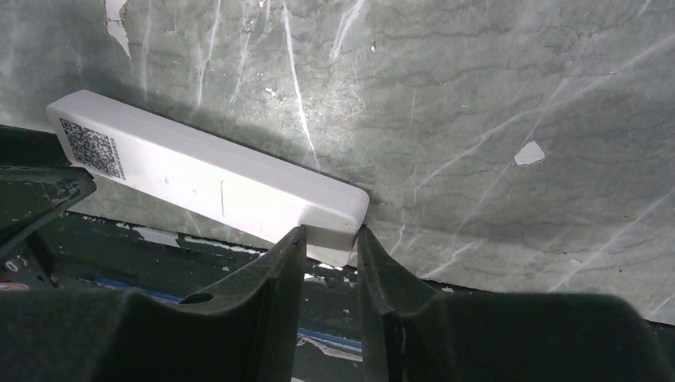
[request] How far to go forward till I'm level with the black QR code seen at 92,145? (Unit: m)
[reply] 0.034 m
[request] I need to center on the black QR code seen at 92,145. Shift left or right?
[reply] left
